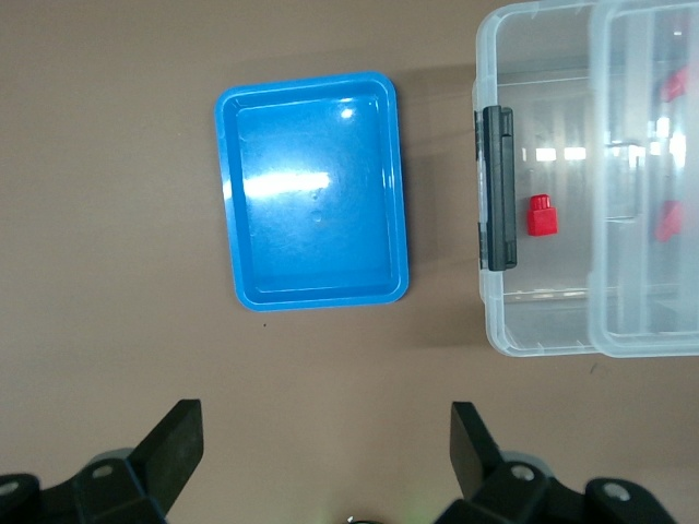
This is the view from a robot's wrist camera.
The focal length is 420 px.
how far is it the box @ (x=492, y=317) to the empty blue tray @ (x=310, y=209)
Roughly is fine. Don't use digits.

thirty-one centimetres

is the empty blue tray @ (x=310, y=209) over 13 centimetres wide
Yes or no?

yes

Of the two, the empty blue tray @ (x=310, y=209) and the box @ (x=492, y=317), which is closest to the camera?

the box

